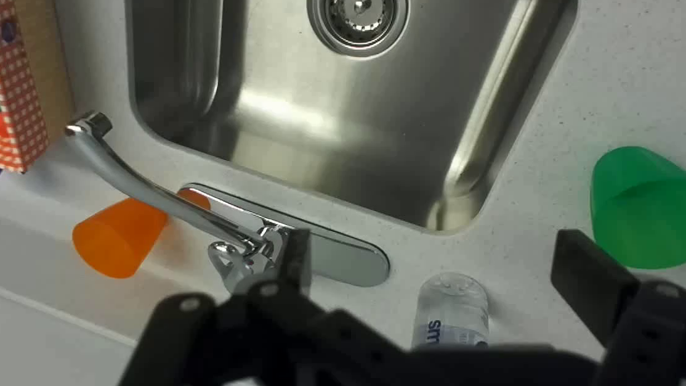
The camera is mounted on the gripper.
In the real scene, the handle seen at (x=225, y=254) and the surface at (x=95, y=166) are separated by 15 cm, point to point.
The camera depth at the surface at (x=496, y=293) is 48 cm.
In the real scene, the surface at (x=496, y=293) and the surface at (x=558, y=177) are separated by 15 cm, point to point.
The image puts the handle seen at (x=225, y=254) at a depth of 44 cm.
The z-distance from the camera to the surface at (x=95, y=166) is 34 cm.
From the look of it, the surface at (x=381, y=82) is 56 cm from the camera.
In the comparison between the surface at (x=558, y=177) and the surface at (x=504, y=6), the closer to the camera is the surface at (x=558, y=177).
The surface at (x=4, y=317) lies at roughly 56 cm from the camera.
